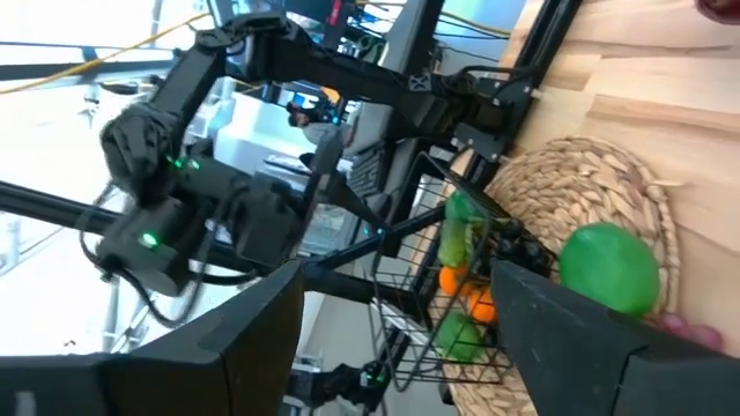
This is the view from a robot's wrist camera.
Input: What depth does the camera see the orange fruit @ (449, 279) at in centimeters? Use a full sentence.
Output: From the lens, the orange fruit @ (449, 279) is about 45.4 cm away.
